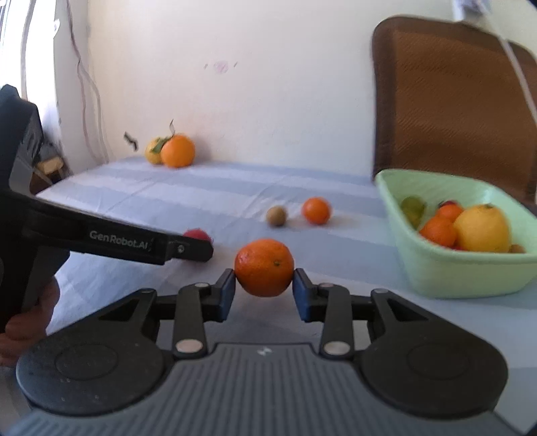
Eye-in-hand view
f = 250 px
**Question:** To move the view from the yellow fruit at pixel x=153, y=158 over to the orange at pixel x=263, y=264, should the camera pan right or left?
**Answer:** right

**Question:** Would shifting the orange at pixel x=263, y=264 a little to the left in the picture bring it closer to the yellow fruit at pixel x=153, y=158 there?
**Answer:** yes

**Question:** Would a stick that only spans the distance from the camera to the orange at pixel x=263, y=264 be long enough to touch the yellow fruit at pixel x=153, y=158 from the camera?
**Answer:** no

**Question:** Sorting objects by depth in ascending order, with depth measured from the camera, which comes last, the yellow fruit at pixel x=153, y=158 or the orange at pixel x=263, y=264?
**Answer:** the yellow fruit

